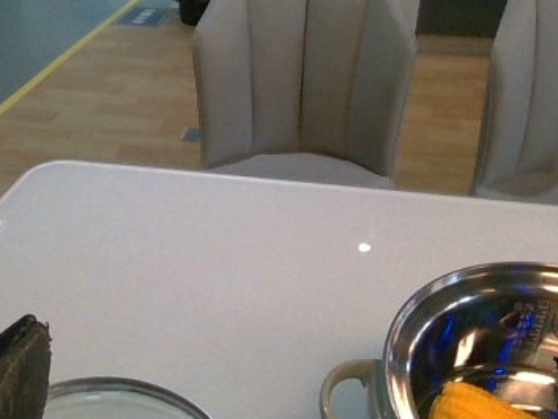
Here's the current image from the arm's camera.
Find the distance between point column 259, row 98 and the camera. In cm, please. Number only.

147.4

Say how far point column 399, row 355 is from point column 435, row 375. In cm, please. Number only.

6.5

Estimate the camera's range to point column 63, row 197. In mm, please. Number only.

792

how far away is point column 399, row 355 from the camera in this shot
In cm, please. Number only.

38.3

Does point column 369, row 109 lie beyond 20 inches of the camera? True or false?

true

